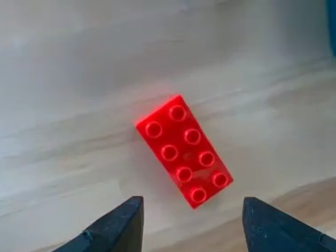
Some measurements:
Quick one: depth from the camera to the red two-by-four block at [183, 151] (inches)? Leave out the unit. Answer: 6.7
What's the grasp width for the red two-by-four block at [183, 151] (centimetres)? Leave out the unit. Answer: 3.1
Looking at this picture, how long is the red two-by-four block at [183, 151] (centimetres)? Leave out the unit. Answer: 6.4
